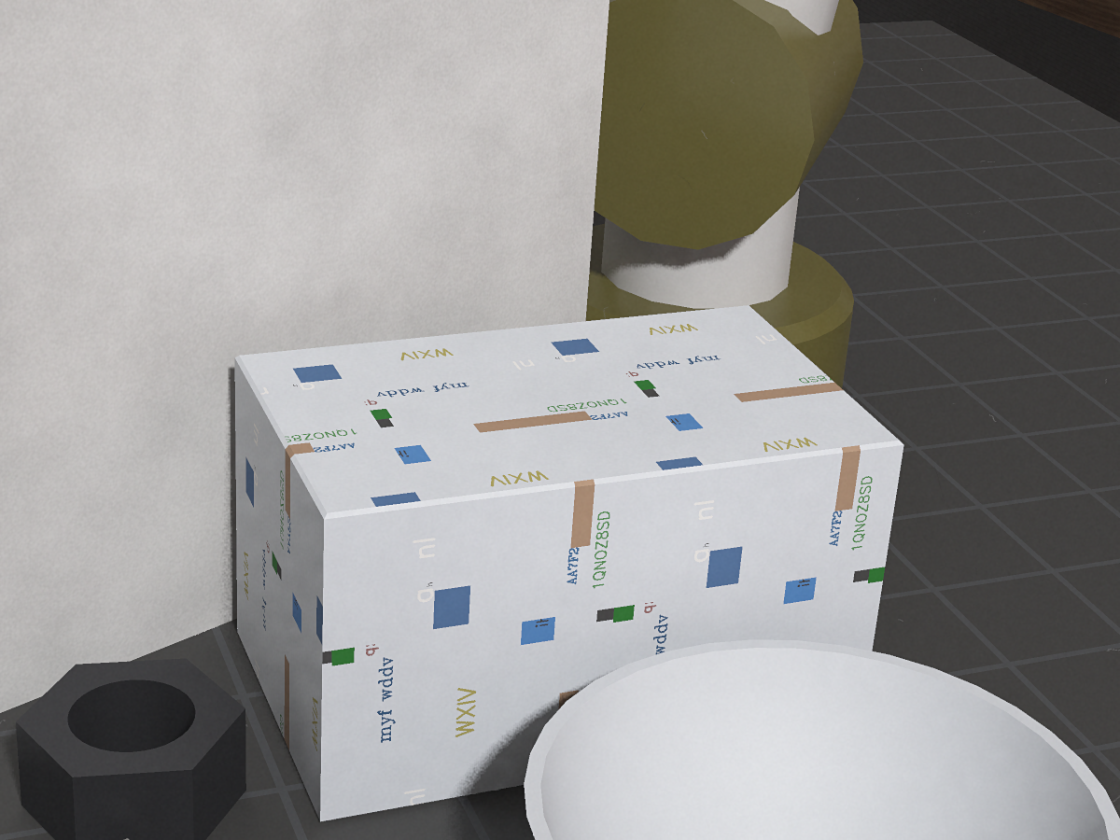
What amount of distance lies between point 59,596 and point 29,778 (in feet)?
0.156

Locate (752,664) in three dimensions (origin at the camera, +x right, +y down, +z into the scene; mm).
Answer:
(39, 49, 411)

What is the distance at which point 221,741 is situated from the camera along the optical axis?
0.398 metres

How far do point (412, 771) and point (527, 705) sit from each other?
27mm

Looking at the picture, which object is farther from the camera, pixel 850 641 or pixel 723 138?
pixel 723 138

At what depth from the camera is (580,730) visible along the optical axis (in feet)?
1.271

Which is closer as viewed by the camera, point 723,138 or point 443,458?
point 443,458

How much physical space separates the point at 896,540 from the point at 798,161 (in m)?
0.101

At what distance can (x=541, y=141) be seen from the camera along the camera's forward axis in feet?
1.596

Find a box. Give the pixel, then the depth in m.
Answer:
(534, 531), 0.395 m

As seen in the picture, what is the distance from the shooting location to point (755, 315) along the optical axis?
47.2 centimetres

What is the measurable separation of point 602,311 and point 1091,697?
172 millimetres

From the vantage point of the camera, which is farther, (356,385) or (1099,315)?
(1099,315)

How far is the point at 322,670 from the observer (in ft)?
1.283

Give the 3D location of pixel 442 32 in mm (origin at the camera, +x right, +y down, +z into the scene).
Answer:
(-26, -86, 452)

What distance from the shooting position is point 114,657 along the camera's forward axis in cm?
45.2

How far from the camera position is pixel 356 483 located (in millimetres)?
388

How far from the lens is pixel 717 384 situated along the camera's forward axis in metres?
0.438
